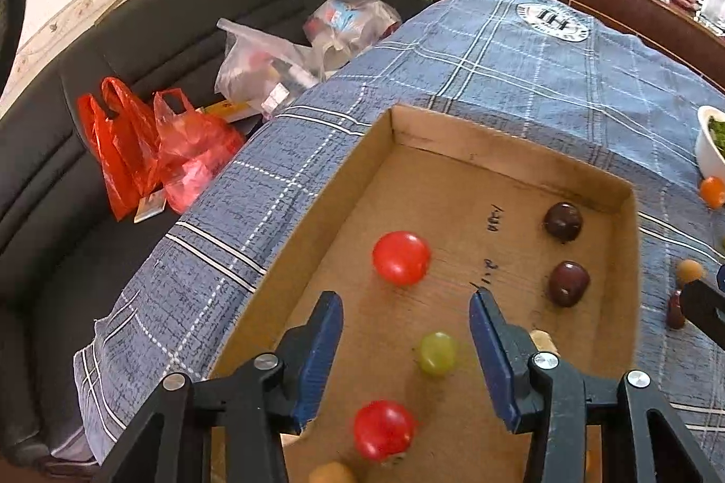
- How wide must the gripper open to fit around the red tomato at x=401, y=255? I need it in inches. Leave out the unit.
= 1.3
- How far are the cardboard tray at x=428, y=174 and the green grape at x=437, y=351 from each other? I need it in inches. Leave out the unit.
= 5.4
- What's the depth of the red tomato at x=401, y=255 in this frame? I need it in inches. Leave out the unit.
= 7.2
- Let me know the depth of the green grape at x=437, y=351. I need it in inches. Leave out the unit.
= 6.3
